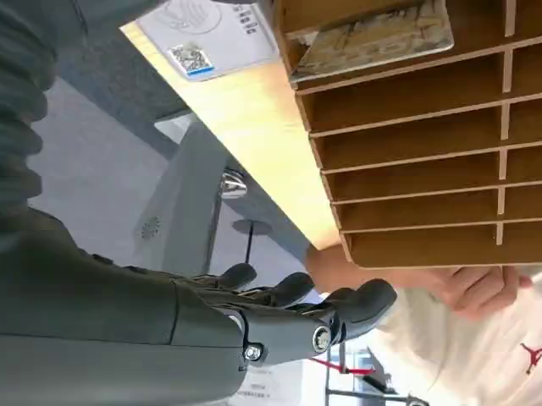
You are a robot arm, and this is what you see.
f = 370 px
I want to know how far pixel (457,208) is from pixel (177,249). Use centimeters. Just about 117.2 centimeters.
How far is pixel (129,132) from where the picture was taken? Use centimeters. Roughly 166.5 centimeters from the viewpoint.
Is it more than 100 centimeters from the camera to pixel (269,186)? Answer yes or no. No
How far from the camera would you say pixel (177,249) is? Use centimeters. It's roughly 129.7 centimeters from the lens.
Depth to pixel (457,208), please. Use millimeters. About 224 millimeters.
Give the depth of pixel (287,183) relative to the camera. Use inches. Roughly 17.7 inches from the viewpoint.
